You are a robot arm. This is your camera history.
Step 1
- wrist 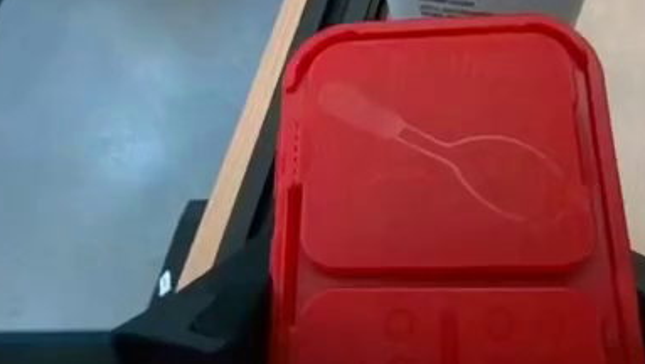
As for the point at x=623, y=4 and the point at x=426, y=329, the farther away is the point at x=623, y=4.
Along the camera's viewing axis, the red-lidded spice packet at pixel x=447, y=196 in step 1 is 6.9 centimeters out.
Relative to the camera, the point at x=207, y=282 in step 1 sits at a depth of 7.7 centimeters.
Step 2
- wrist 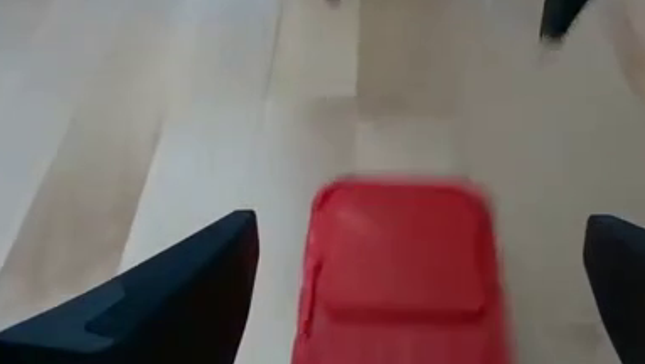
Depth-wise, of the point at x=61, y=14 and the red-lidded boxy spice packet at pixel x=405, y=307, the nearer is the red-lidded boxy spice packet at pixel x=405, y=307.
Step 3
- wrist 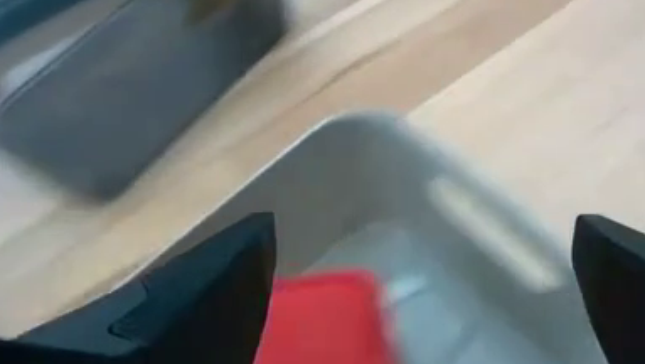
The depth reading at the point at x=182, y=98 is 32.1 centimeters.
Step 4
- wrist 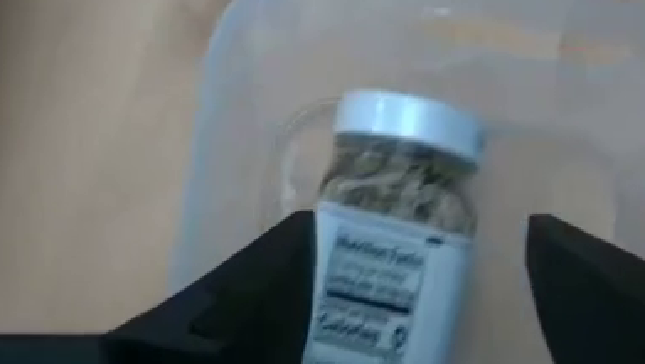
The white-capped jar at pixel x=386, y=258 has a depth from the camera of 13.5 centimeters.
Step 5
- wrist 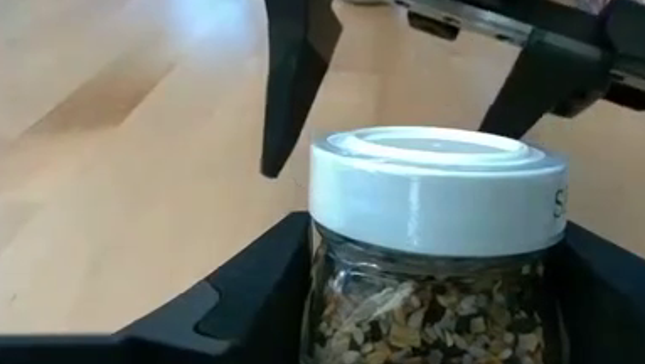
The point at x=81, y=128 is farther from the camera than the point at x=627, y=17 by 15.5 centimeters.
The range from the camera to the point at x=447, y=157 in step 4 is 13.9 centimeters.
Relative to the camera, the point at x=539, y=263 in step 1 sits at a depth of 6.4 centimeters.
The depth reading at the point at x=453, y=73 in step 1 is 7.4 centimeters.
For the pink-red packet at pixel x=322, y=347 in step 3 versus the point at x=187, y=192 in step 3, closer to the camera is the pink-red packet at pixel x=322, y=347 in step 3.
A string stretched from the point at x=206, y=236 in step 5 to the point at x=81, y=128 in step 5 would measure 12.2 centimeters.
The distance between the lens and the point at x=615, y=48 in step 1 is 15.2 centimeters.
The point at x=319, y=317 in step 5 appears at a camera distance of 8.5 centimeters.
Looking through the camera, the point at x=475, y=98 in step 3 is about 30.2 centimeters away.
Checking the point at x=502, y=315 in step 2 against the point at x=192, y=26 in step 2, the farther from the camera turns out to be the point at x=192, y=26 in step 2.
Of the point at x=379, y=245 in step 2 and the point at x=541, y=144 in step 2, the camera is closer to the point at x=379, y=245 in step 2.
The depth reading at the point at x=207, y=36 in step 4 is 19.3 centimeters.
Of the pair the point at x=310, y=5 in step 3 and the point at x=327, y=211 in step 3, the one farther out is the point at x=310, y=5 in step 3.
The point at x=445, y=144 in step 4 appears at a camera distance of 13.8 centimeters.
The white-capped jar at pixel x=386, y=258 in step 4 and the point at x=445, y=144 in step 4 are 3.3 centimeters apart.
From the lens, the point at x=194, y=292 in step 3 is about 7.4 centimeters away.
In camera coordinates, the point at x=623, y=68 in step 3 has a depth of 29.4 centimeters.
